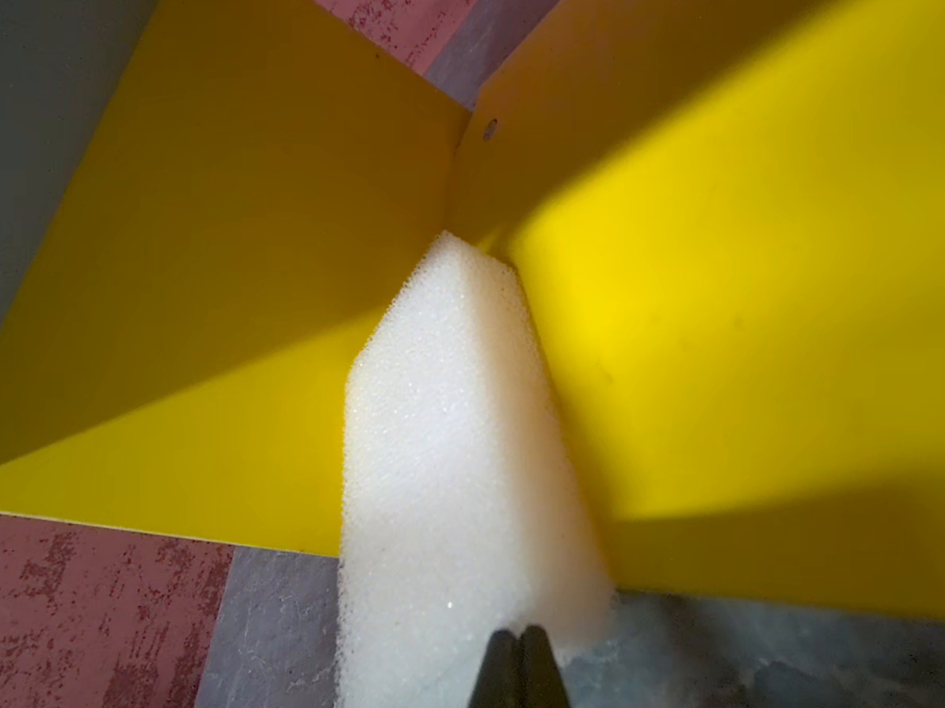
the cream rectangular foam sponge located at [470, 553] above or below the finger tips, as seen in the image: above
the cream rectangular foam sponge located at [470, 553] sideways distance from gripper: 7 mm to the left
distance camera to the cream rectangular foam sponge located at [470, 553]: 116 mm
